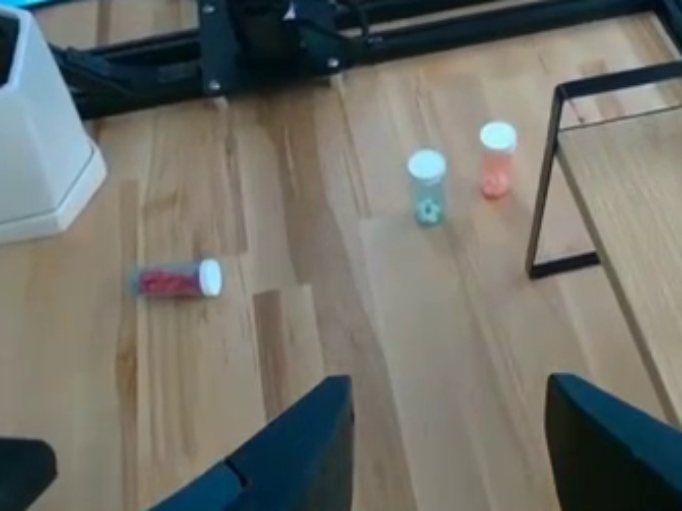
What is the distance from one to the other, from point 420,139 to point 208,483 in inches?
20.23

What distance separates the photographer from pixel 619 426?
0.262 feet

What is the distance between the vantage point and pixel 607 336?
0.441 meters

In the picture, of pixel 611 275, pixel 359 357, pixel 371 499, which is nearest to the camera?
pixel 611 275

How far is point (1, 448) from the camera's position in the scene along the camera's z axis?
34.1 cm

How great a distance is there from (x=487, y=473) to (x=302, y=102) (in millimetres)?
362

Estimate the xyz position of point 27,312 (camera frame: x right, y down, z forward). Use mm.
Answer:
(-237, 44, 520)

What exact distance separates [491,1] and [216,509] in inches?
25.72

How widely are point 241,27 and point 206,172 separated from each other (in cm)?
13.1

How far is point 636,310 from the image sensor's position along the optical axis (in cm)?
29.5

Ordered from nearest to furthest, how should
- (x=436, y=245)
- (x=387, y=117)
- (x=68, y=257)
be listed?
(x=436, y=245)
(x=68, y=257)
(x=387, y=117)

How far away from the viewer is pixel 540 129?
21.65 inches

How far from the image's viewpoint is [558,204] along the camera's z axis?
504mm

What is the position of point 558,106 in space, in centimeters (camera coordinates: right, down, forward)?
(11.4, -7.7, 33.8)

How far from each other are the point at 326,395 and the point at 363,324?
1.245 feet

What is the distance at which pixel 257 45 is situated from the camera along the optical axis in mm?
597

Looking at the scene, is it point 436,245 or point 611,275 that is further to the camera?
point 436,245

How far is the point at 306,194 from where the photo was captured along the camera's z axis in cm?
54.6

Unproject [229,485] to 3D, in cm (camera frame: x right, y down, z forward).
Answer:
(-1.1, 2.4, 6.8)

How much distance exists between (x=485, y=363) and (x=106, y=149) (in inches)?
15.01

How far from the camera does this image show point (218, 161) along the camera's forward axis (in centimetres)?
57.8

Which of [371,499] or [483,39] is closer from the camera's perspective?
[371,499]

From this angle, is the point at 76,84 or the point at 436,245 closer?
the point at 436,245
